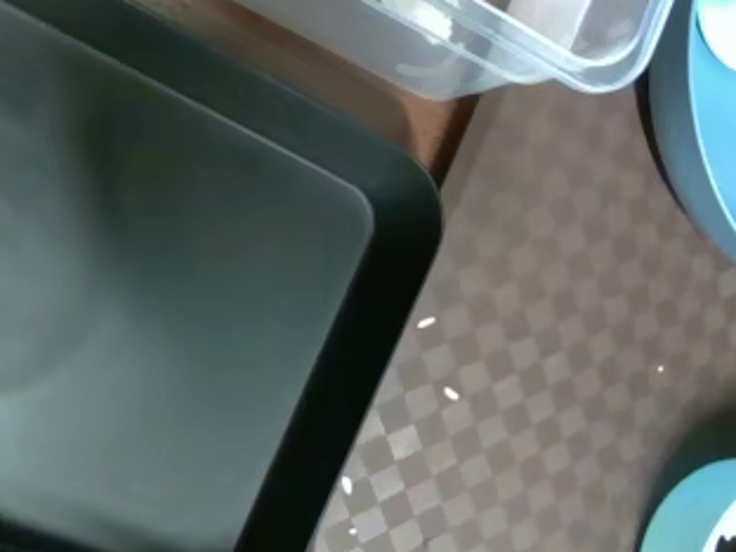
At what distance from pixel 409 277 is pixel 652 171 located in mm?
136

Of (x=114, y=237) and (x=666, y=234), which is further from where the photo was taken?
(x=666, y=234)

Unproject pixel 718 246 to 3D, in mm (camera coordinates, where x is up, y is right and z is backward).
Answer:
(12, 149, -329)

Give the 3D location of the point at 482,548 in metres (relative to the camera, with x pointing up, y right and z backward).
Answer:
(-0.115, 0.048, -0.320)

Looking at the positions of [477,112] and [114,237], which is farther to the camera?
[477,112]

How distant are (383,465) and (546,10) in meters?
0.181

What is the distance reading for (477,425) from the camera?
1.039 ft

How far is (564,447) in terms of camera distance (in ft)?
1.090

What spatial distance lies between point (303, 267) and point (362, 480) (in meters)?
0.087

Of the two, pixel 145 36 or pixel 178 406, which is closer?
pixel 145 36

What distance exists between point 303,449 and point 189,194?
0.333 ft

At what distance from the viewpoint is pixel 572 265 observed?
0.330 meters

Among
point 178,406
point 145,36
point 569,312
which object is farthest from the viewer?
point 569,312

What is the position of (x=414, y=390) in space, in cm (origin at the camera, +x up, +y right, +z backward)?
(-4.6, 1.8, -30.6)

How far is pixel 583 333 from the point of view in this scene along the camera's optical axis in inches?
13.13

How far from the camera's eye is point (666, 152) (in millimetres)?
325

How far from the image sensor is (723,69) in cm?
35.1

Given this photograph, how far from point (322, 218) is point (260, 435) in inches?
3.33

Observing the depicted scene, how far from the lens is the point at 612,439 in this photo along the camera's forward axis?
13.44 inches

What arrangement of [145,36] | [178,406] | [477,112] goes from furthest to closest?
1. [477,112]
2. [178,406]
3. [145,36]

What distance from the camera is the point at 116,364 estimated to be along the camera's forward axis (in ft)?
0.871

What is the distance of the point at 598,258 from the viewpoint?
1.097ft
